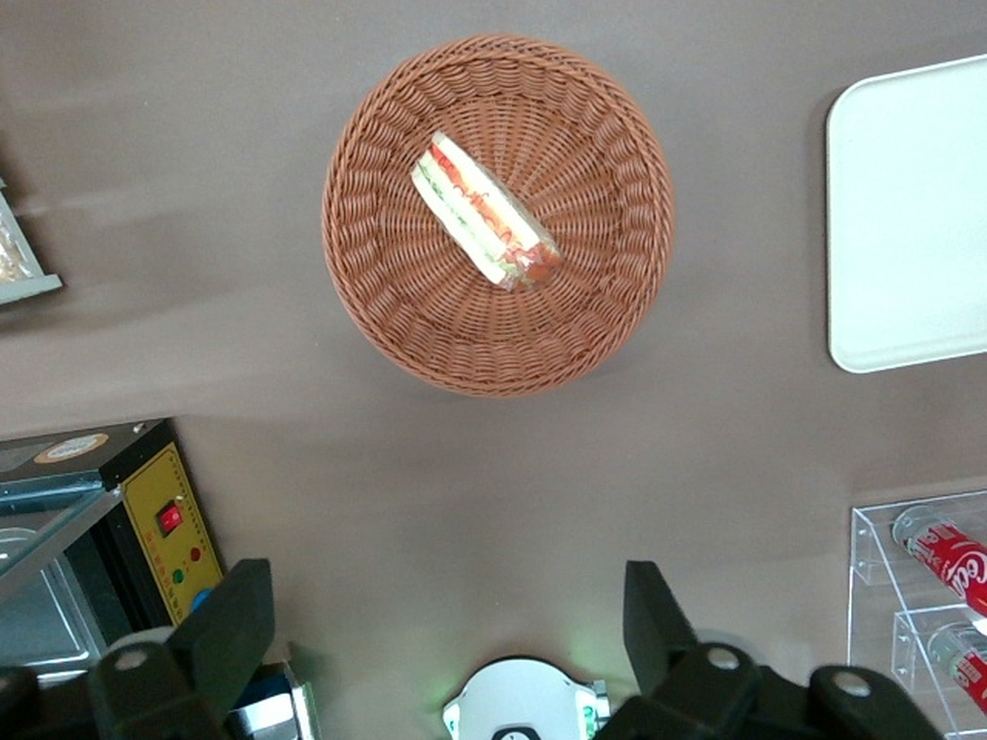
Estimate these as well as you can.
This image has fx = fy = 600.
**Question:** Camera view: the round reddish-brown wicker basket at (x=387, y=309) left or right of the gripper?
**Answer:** left

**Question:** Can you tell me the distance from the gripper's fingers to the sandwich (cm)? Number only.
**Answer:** 33.1

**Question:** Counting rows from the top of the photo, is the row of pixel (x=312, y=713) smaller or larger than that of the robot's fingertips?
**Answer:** larger

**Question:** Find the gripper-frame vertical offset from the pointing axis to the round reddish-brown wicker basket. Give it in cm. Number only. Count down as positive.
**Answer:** -5.0

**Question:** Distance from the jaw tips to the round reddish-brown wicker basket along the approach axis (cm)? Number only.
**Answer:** 39.6

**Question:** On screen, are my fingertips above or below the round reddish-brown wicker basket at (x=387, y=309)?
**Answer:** below

